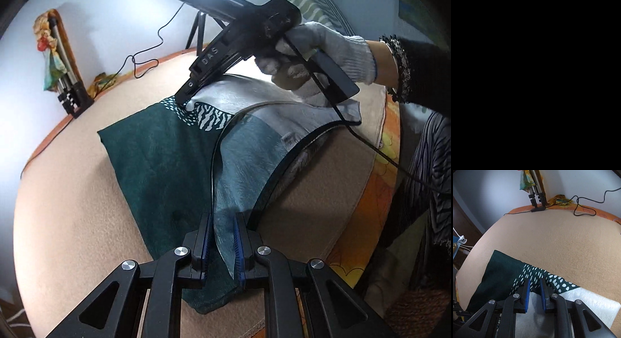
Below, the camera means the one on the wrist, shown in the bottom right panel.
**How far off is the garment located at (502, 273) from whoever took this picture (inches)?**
approximately 6.2 inches

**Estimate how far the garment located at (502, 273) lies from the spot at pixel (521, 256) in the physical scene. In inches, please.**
approximately 2.2 inches

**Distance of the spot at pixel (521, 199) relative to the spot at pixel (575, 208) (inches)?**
approximately 13.1 inches

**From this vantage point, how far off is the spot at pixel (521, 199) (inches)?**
approximately 16.0 inches

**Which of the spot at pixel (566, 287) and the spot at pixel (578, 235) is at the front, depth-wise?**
the spot at pixel (566, 287)

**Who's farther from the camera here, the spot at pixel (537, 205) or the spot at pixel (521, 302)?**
the spot at pixel (537, 205)

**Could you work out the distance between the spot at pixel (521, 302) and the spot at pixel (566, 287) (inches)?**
approximately 2.4 inches

